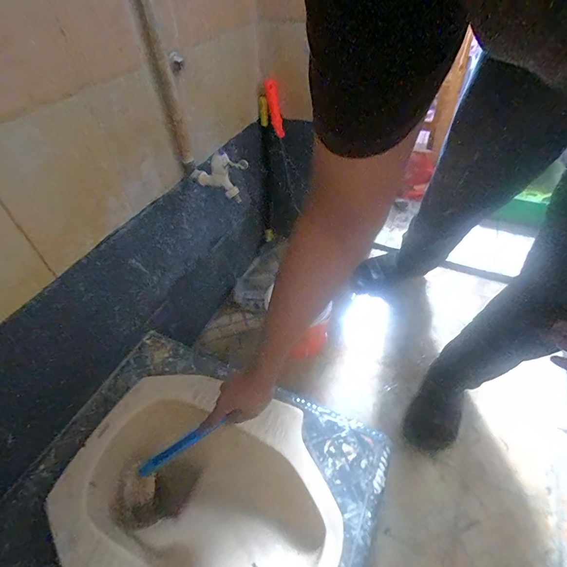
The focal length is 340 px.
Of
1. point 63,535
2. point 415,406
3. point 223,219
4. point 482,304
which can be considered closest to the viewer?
point 63,535

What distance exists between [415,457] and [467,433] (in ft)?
0.540

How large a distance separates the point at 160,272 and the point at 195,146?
33.3 cm

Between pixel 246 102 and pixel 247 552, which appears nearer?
pixel 247 552

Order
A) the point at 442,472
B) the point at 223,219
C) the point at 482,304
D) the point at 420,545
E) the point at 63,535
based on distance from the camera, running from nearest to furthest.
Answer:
the point at 63,535, the point at 420,545, the point at 442,472, the point at 223,219, the point at 482,304

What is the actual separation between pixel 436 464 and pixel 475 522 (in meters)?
0.130

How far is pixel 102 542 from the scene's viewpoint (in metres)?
0.537

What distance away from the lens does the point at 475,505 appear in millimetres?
783

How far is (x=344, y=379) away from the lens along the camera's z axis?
1032mm

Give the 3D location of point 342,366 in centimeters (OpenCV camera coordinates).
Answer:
(18.7, 26.1, 107.0)

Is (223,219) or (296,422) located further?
(223,219)

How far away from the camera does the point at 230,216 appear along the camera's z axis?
3.549ft

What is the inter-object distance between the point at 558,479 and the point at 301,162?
1158 mm

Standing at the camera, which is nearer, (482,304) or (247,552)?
(247,552)

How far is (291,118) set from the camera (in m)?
1.151

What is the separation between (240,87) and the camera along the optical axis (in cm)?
96.0

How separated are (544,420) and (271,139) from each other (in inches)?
45.43

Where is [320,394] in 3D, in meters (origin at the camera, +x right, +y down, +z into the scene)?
(0.108, 0.322, 0.981)

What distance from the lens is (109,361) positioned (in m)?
0.789

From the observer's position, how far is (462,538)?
73.8 centimetres

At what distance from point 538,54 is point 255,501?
0.840 metres

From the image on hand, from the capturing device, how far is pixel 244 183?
1.105m

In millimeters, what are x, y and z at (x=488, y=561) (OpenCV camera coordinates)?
(431, 584, 709)
